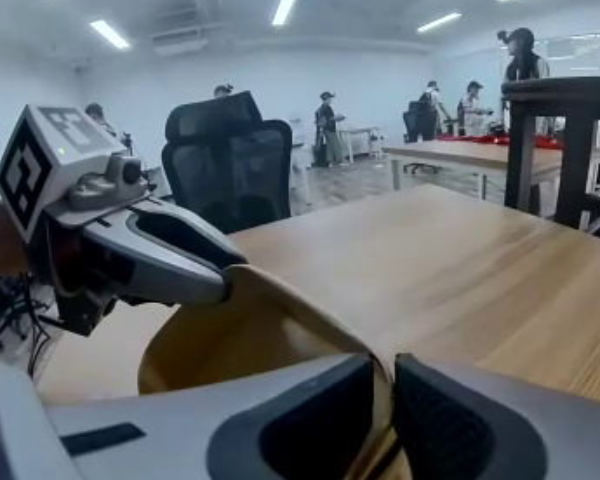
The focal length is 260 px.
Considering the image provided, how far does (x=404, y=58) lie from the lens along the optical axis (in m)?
4.905

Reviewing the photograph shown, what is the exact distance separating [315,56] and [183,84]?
8.815 feet

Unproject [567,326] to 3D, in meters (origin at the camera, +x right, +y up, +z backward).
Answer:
(0.240, -0.088, -0.156)

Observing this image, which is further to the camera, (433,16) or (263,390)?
(433,16)

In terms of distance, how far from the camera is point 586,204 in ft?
1.000

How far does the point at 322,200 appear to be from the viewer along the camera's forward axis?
3.397 meters

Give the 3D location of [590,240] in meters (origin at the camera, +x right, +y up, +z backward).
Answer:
(0.426, -0.007, -0.239)

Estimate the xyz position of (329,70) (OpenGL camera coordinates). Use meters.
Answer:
(0.437, 3.551, -4.968)

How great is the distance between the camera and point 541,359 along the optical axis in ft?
0.479

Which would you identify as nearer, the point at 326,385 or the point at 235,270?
the point at 326,385

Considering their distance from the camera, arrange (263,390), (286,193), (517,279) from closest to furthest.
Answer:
(263,390) < (517,279) < (286,193)

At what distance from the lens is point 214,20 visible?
4174mm

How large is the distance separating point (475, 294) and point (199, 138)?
1.022m

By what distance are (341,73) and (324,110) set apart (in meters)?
0.984

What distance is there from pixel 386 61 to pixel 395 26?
93.2cm

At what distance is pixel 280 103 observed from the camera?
5078 mm

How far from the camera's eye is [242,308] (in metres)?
0.187

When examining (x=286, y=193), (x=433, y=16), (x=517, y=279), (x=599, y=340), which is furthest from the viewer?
(x=433, y=16)

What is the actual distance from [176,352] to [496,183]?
362.1cm

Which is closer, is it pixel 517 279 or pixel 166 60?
pixel 517 279

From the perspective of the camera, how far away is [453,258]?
0.313m

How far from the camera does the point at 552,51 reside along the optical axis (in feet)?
8.094

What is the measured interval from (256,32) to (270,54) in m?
0.556
